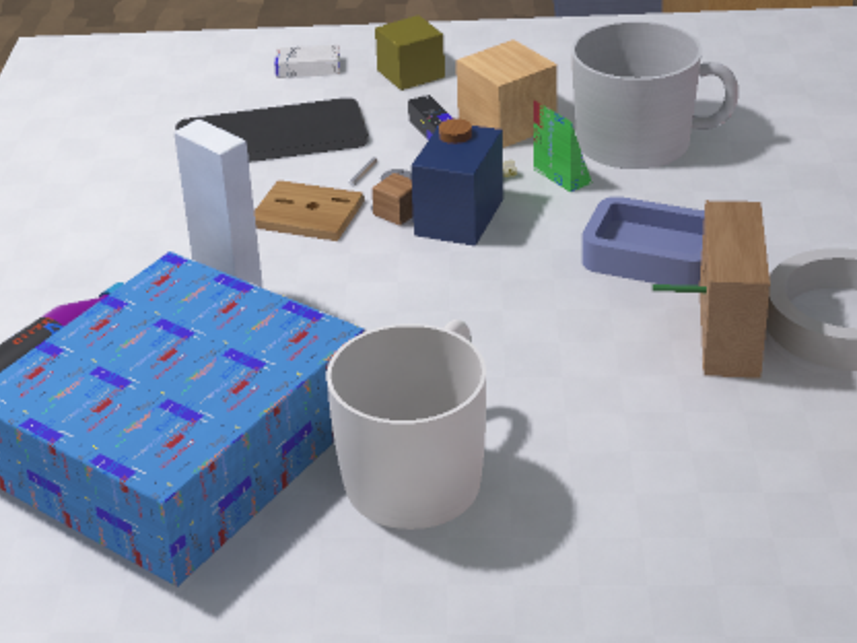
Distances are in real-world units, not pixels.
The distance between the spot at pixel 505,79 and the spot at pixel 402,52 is 12.3 centimetres.
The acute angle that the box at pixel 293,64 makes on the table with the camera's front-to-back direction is 90 degrees.
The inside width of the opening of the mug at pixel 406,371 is 8.4 centimetres.
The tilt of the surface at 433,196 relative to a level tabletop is 90 degrees.
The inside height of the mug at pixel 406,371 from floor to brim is 7.6 centimetres.
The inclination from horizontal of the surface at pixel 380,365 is 88 degrees.
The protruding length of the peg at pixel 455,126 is 0.7 centimetres.
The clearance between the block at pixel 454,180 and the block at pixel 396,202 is 0.5 centimetres.
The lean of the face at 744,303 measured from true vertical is 0 degrees.
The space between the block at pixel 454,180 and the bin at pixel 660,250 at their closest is 7.5 centimetres.
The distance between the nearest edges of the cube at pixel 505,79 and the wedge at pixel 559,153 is 3.9 centimetres.
